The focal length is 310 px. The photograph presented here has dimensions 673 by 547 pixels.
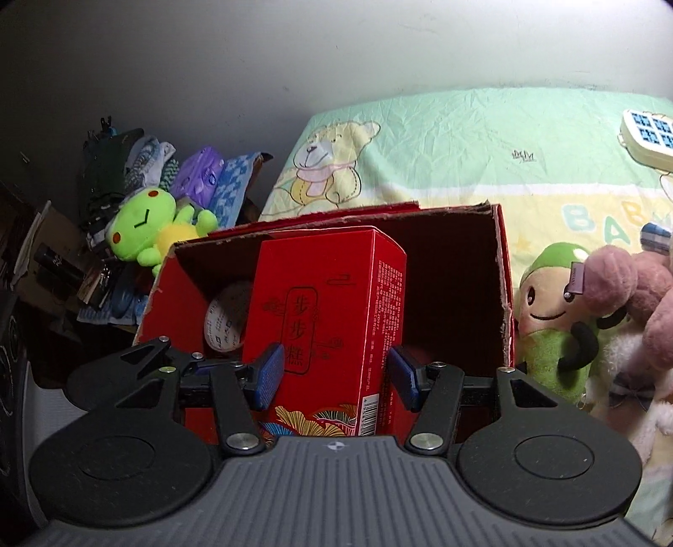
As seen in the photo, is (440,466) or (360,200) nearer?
(440,466)

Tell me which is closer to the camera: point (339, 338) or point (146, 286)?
point (339, 338)

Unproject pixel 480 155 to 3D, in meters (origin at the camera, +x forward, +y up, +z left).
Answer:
(0.364, 0.155, -0.189)

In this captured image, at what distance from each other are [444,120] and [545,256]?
1.026 feet

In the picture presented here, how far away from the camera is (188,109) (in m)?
0.62

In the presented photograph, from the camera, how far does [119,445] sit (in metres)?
0.04

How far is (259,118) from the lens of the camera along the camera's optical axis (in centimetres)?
62.6

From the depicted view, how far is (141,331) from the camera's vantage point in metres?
0.24

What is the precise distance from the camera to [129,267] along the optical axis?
1.772ft

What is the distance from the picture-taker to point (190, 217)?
0.49m

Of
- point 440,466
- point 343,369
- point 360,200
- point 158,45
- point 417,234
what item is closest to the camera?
point 440,466

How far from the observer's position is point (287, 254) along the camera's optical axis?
0.481 feet

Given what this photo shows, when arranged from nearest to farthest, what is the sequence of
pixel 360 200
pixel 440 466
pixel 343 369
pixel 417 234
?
1. pixel 440 466
2. pixel 343 369
3. pixel 417 234
4. pixel 360 200

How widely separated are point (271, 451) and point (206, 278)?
0.980 feet

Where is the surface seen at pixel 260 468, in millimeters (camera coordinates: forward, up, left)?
(50, -37, 14)

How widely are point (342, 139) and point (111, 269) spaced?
606mm

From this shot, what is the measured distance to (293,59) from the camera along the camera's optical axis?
0.48m

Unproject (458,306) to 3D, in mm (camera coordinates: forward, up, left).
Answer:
(265, -30, -108)

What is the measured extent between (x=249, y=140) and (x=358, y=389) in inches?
28.15

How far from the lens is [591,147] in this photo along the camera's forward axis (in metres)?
0.30

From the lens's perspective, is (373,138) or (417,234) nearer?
(417,234)

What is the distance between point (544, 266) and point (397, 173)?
9.91 inches

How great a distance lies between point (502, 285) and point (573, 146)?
0.34 meters
